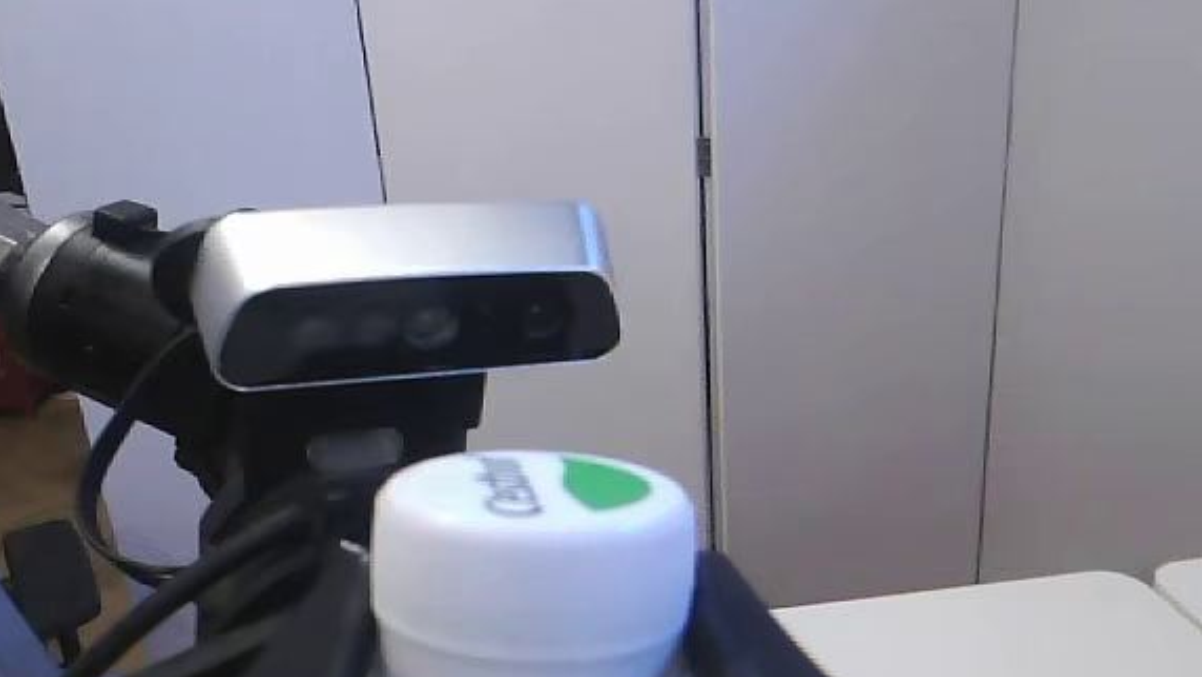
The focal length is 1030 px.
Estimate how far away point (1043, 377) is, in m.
1.424
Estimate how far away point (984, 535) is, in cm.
156.0
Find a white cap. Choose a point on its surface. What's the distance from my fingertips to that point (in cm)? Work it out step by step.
Where the fingertips would meet: pixel (524, 575), depth ≈ 12.1 cm
White cap: pixel (532, 572), depth ≈ 8.7 cm
Forward = object depth - fingertip depth = 8.7 - 12.1 = -3.4 cm
Right of the fingertips ≈ 0.1 cm
Down from the fingertips ≈ -0.7 cm
Straight-line distance = √(forward² + right² + down²) = √((-3.4)² + 0.1² + (-0.7)²) = 3.5 cm
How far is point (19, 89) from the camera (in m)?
1.163
